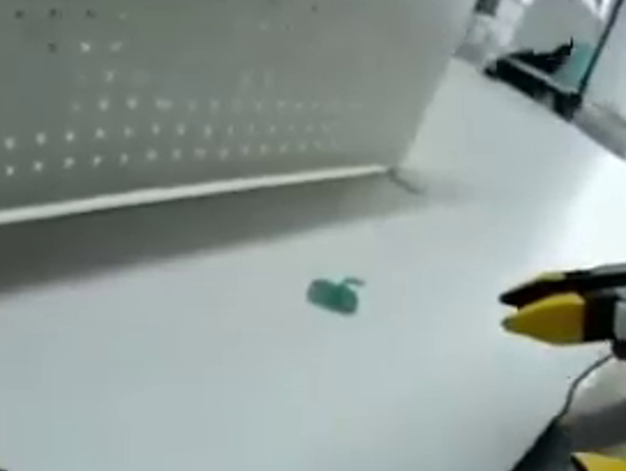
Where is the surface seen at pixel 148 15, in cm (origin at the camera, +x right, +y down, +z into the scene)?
(-12.1, -16.7, 32.9)

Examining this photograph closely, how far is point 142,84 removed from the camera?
1.202 feet

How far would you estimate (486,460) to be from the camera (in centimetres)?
33.0

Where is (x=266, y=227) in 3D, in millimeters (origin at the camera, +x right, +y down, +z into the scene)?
(-45, -8, 479)

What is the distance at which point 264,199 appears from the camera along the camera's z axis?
0.52 metres

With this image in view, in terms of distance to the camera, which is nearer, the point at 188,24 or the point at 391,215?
the point at 188,24

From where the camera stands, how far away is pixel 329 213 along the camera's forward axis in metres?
0.54

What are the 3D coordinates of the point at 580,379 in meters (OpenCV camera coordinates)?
(0.283, 0.149, 0.445)

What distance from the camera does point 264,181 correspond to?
0.54 metres

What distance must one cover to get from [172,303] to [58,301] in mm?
86

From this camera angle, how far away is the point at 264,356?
0.35m

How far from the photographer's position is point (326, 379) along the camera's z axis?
0.35m

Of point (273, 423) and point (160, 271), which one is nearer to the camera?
point (273, 423)

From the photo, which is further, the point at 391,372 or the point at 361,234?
the point at 361,234

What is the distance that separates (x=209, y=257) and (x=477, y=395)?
258 mm

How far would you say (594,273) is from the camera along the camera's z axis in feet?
0.95

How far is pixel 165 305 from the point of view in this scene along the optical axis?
0.35 meters

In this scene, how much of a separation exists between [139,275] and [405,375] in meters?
0.23

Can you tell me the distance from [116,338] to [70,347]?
0.111 ft

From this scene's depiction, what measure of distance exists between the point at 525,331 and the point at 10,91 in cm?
37.7

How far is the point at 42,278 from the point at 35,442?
13.8 cm

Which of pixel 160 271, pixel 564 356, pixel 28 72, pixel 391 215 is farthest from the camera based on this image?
pixel 391 215

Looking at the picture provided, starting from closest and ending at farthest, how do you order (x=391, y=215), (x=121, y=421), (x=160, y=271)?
(x=121, y=421), (x=160, y=271), (x=391, y=215)
